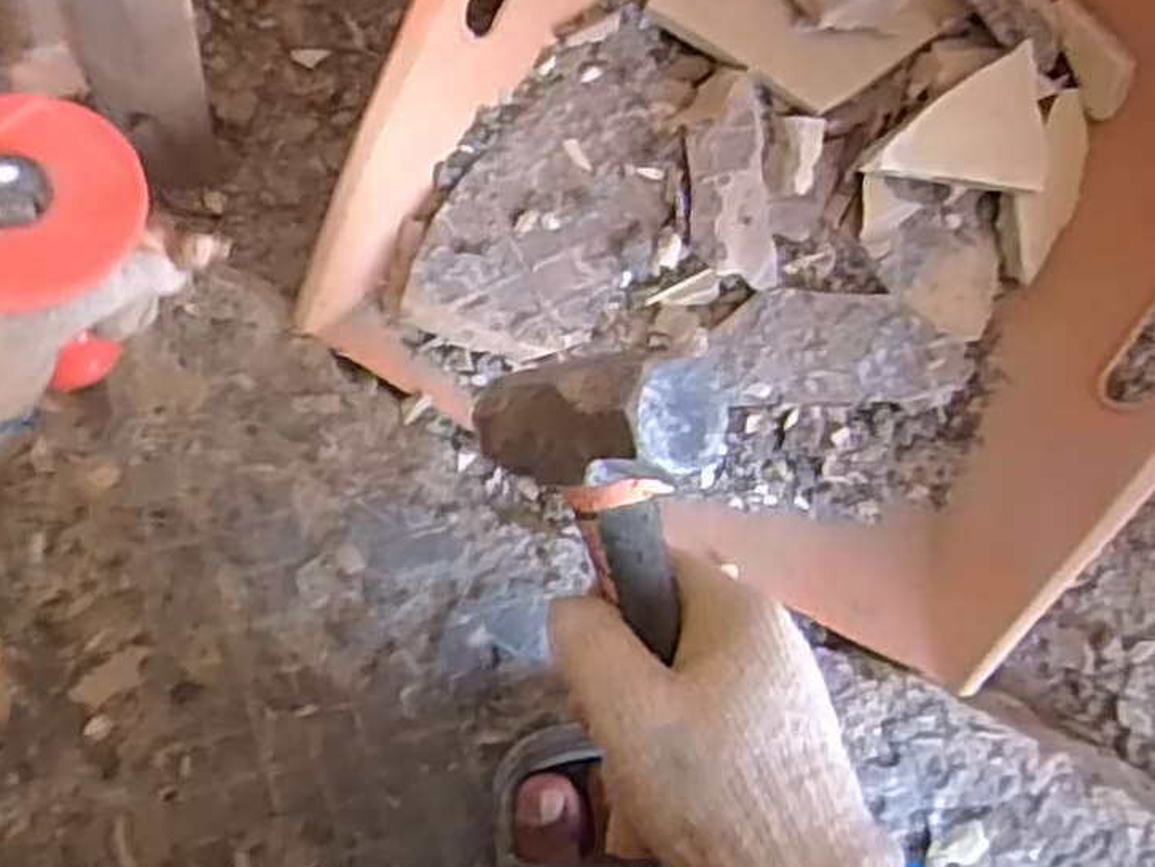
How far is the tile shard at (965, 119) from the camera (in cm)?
53.4
